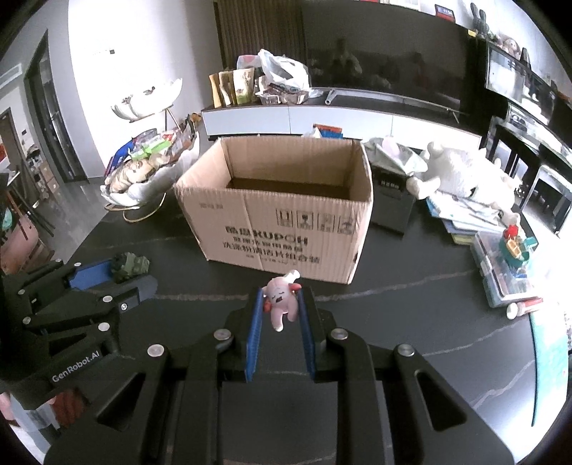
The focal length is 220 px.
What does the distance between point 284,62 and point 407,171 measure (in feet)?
4.183

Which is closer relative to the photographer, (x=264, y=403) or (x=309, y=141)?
(x=264, y=403)

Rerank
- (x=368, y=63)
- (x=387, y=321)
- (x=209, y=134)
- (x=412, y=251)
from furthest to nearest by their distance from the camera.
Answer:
(x=209, y=134) → (x=368, y=63) → (x=412, y=251) → (x=387, y=321)

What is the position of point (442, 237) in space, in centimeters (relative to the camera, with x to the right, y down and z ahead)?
(31.0, 0.8, 33.6)

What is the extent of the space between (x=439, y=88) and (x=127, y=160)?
1.780 m

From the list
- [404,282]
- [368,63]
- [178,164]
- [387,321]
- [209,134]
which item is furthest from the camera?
[209,134]

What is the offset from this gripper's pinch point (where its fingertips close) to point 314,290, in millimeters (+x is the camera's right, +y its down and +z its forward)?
(47, 44, 170)

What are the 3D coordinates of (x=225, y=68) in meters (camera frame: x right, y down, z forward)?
(-0.957, -2.873, 2.953)

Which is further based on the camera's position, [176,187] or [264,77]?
[264,77]

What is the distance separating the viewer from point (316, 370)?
65 mm

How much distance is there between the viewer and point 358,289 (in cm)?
29.2

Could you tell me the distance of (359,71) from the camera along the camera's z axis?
3.661 ft

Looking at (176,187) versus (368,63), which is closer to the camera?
(176,187)

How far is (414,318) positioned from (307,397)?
17.6cm

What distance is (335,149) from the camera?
301mm

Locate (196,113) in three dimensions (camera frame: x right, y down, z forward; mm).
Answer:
(-1232, -1768, 2732)

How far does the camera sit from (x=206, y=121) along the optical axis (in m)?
1.428

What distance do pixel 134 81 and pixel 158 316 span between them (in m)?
2.641

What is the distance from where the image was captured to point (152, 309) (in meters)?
0.293

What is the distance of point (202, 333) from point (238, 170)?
0.266m

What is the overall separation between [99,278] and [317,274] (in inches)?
10.26

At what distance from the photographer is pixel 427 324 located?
0.234 metres

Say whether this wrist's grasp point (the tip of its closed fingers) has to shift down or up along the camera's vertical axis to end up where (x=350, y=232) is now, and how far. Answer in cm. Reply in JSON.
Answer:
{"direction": "up", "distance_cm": 3.7}

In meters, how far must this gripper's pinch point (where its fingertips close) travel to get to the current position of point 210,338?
0.061

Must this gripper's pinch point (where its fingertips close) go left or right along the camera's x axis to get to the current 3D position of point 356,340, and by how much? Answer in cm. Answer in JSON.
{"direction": "right", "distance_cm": 2.8}

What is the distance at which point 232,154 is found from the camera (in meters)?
0.350

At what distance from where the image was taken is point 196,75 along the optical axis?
95.81 inches
